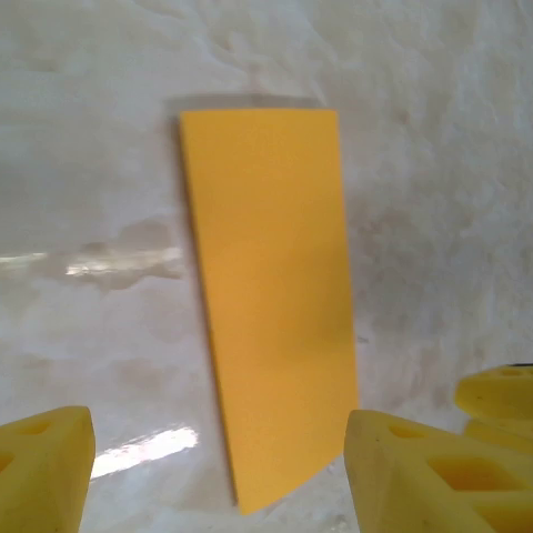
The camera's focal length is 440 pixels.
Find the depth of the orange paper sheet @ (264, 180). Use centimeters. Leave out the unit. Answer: 21.9
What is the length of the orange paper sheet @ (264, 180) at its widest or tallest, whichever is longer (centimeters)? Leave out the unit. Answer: 20.3
